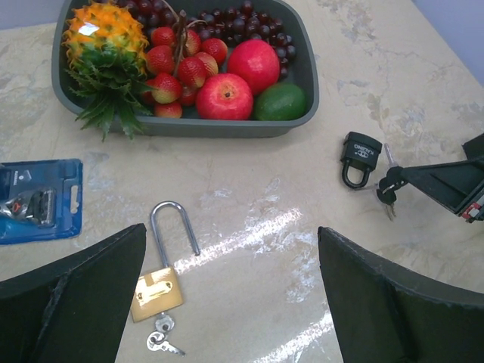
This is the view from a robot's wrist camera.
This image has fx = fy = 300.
(1) Does the black padlock @ 361,150 sit sideways between the blue blister pack and the image's right edge?
Solution: yes
(2) Were the photo reflected across its horizontal midline, where would the blue blister pack end up, right or left?
Solution: left
(3) Moving a pointer rightward across the image, is the black padlock @ 361,150 reached after the brass padlock @ 156,293?
Solution: yes
